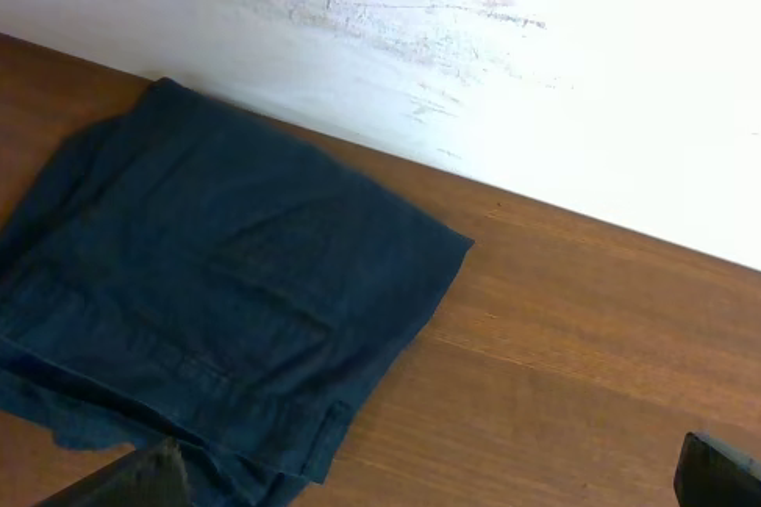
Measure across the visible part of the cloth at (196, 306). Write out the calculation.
Physical span: about 29.0 cm
Edge pixels: (18, 203), (361, 401)
Apparent span = sqrt((361 - 18)^2 + (401 - 203)^2) = 396 px
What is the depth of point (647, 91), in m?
0.315
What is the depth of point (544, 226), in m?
0.448
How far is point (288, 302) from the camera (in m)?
0.345
